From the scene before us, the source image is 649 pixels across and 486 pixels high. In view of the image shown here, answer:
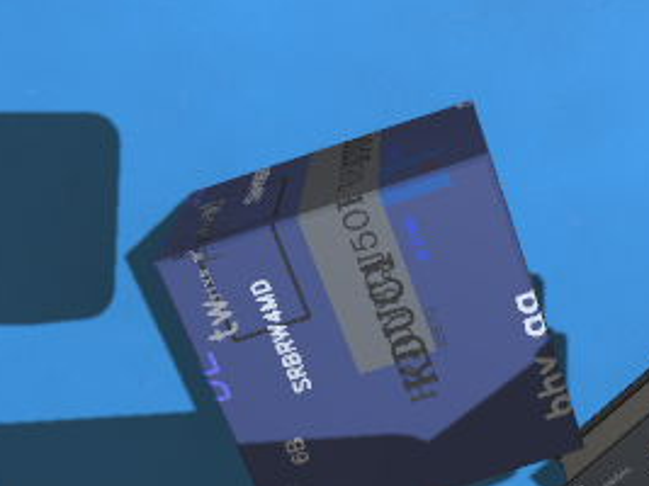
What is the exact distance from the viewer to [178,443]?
0.814 feet

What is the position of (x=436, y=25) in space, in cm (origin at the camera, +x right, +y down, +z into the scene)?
(2.2, -4.3, 21.0)

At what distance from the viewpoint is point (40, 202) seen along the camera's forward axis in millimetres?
229

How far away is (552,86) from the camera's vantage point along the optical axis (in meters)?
0.213

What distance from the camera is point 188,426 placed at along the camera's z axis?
9.70 inches

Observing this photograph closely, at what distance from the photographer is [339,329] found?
192 mm

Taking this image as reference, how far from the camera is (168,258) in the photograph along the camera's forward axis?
190 mm

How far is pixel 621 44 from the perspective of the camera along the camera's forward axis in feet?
0.685

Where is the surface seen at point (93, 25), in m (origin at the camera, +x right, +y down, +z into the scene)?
(-0.045, -0.043, 0.214)

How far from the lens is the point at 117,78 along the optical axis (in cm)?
21.8

